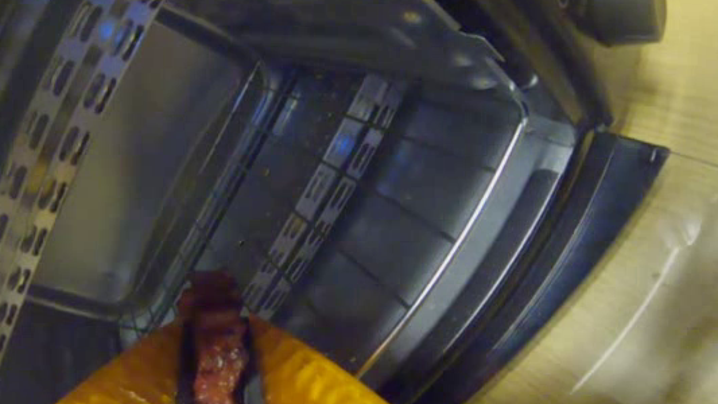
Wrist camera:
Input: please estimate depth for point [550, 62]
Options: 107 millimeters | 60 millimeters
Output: 107 millimeters
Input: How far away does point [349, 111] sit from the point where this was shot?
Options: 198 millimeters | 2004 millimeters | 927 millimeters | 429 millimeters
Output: 198 millimeters
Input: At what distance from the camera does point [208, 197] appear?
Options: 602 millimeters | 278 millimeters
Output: 278 millimeters
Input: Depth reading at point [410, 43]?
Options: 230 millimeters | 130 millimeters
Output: 130 millimeters
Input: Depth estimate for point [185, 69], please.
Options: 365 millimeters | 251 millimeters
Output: 251 millimeters
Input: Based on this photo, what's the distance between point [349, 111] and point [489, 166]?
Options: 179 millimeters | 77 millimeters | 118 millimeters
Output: 77 millimeters
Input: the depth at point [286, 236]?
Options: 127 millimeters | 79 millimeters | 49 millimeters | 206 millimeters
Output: 206 millimeters
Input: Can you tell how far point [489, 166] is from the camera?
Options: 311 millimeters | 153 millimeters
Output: 153 millimeters
